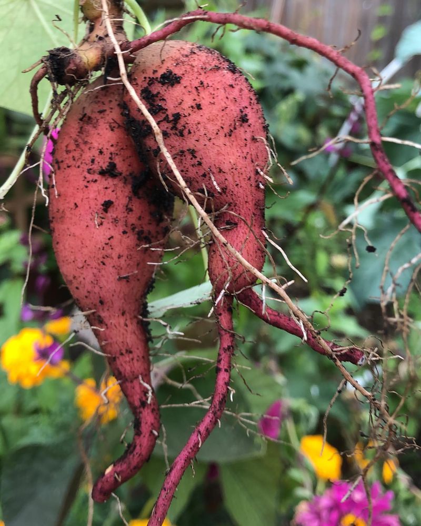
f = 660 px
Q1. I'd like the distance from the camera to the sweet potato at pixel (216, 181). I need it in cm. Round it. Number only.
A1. 32

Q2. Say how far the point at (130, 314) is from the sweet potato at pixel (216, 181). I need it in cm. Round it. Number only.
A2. 8

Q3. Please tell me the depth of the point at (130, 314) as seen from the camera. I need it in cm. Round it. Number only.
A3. 33

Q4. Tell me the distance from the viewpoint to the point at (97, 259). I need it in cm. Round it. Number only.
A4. 32

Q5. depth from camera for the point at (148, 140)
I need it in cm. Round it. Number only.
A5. 32

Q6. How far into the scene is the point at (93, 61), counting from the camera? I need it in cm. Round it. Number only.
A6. 32

